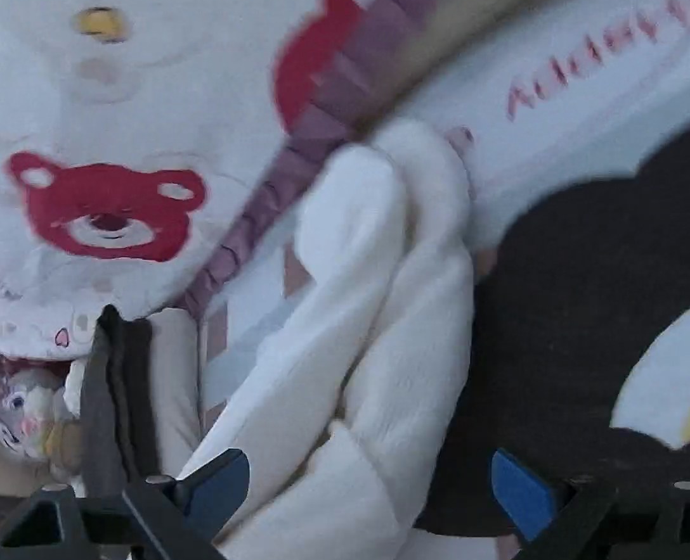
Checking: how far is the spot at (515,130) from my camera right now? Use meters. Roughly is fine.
0.27
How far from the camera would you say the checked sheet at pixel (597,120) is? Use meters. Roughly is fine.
0.22
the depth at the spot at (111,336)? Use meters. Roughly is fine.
0.54
